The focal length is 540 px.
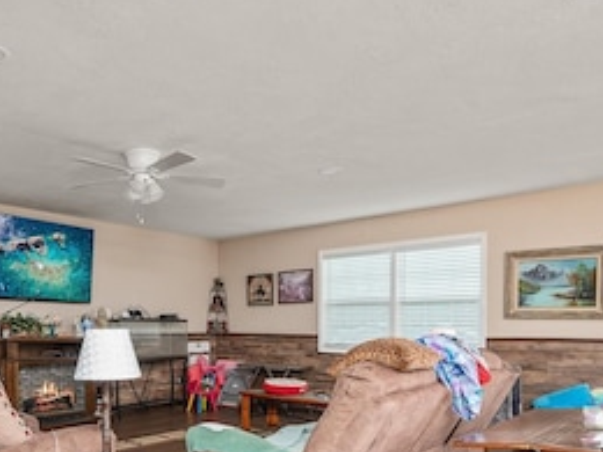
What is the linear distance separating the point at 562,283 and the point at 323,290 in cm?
258

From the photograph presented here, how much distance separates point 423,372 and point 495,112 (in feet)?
6.29

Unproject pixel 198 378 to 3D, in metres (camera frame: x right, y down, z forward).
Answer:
(-1.40, 2.05, 6.89)

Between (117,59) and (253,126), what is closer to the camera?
(117,59)

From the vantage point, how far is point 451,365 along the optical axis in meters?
2.96

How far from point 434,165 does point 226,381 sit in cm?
384

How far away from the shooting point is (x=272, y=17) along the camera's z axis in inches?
101

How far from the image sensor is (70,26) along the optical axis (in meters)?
2.43

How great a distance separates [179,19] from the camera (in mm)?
2496

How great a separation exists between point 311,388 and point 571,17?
512cm

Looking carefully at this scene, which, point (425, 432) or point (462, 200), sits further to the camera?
point (462, 200)

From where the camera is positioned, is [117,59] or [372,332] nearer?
[117,59]

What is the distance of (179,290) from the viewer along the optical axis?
7.67 meters

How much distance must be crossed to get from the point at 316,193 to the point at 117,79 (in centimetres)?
308

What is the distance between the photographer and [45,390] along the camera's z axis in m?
5.35

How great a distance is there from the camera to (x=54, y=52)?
103 inches

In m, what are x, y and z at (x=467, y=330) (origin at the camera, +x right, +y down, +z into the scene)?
(1.68, 1.21, 6.43)

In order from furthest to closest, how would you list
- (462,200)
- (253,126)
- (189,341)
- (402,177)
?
(189,341) > (462,200) > (402,177) > (253,126)

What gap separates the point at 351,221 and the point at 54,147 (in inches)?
165

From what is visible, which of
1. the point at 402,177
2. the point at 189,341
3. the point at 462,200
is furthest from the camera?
the point at 189,341

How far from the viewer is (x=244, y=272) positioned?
8.13 meters

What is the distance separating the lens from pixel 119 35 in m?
2.56

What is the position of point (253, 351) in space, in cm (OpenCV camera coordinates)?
(-76, 186, 783)
